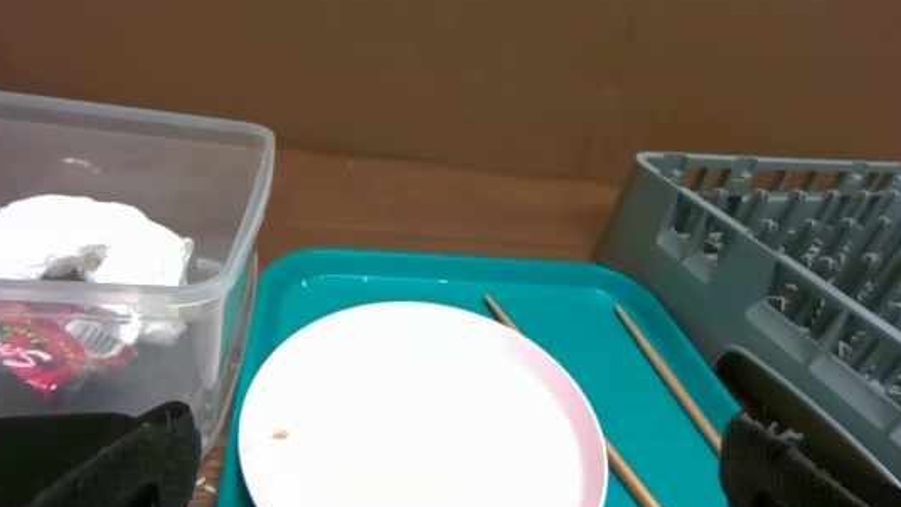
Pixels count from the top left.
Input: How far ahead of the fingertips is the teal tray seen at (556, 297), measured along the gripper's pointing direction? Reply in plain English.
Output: Along where the gripper points, the separation between its tips and the teal tray seen at (556, 297) is 11.9 in.
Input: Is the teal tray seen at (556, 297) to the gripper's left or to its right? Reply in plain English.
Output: The teal tray seen at (556, 297) is positioned to the gripper's right.
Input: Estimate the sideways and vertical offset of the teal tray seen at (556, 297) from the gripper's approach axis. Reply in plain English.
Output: Aligning the claw with the teal tray seen at (556, 297) in gripper coordinates takes 2.9 in right and 6.4 in down.
